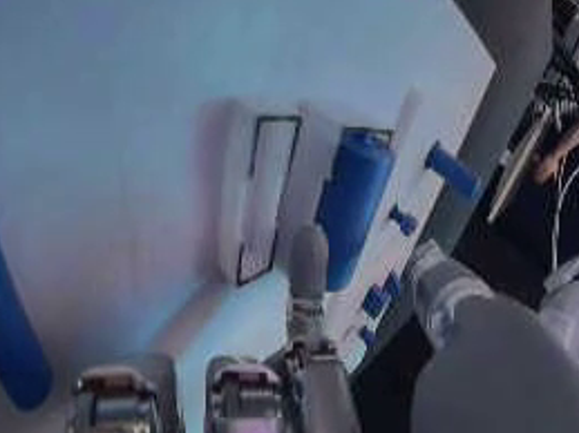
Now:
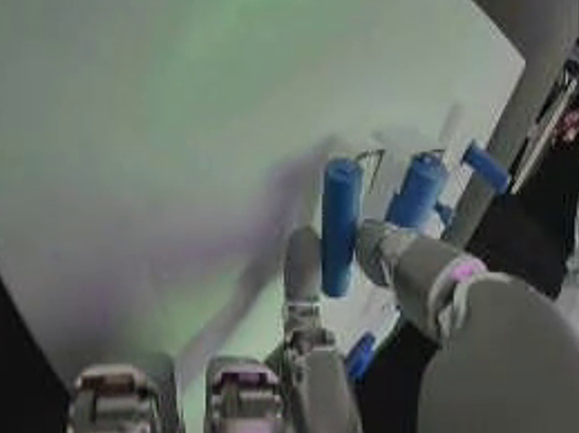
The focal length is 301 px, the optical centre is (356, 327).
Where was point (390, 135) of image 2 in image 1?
[322, 111]
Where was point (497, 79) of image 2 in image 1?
[469, 79]
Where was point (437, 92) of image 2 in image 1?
[385, 68]
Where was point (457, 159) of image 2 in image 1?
[417, 158]
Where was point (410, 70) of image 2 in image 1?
[343, 29]
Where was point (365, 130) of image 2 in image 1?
[284, 99]
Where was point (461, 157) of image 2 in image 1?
[424, 157]
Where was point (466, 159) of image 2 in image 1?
[431, 162]
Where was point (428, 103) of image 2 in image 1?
[374, 80]
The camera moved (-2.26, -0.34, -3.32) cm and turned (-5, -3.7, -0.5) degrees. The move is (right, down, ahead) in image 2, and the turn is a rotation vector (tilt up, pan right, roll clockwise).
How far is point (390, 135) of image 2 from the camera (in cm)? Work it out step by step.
Match in image 1: (322, 111)
Lens distortion: too large to triangulate
Estimated depth ≈ 13.7 cm
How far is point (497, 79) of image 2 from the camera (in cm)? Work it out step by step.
Match in image 1: (469, 79)
Lens distortion: too large to triangulate
Estimated depth ≈ 20.1 cm
